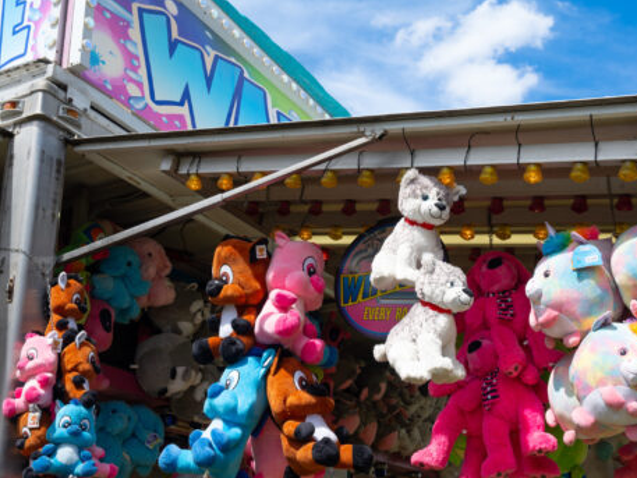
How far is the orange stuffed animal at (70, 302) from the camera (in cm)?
493.4
